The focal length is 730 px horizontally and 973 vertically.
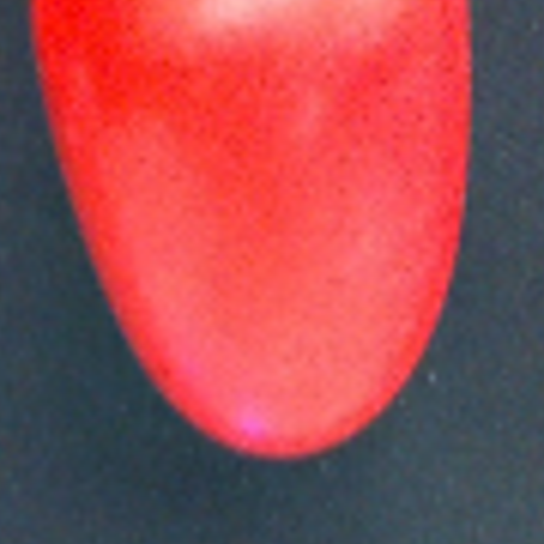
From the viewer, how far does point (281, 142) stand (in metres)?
0.069

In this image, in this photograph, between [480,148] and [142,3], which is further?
[480,148]

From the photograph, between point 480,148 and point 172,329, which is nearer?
point 172,329

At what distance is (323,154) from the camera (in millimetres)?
70

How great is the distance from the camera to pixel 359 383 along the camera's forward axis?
0.270 feet

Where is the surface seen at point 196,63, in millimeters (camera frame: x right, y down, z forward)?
(-7, -14, 66)

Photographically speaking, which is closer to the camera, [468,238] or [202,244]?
[202,244]

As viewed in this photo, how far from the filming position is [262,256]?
0.239 feet

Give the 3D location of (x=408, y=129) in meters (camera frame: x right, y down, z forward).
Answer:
(0.013, -0.010, 0.073)

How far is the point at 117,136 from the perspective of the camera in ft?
0.229

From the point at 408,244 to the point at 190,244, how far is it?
2.3cm

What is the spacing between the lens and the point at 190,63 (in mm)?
66

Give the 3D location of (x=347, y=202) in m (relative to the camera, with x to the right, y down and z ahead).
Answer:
(0.007, -0.005, 0.072)

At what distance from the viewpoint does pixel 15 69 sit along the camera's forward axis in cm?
10.8

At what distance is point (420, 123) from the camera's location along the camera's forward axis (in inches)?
2.91

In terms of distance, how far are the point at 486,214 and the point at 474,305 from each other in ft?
0.044

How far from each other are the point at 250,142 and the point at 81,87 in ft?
0.056

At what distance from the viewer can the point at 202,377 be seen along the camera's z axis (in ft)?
0.262
